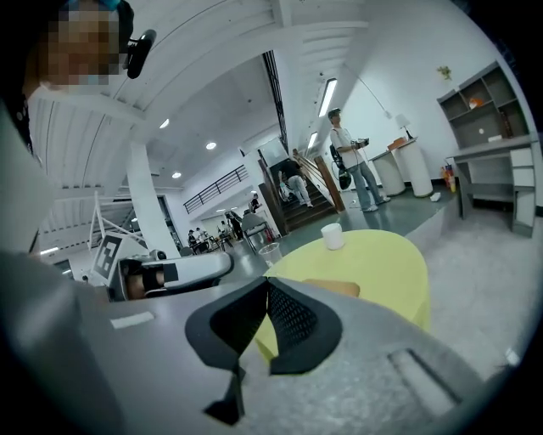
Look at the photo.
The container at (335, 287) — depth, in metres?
It's about 0.23 metres away.
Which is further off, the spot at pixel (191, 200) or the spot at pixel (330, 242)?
The spot at pixel (191, 200) is the farther one.
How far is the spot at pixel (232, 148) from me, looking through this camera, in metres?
About 7.07 metres from the camera.
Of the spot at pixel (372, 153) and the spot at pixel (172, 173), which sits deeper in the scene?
The farther one is the spot at pixel (172, 173).
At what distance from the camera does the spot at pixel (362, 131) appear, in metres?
Close to 2.12 metres.
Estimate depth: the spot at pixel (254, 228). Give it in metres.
2.65 metres or so.
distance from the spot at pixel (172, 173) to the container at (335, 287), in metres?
About 8.96 metres.
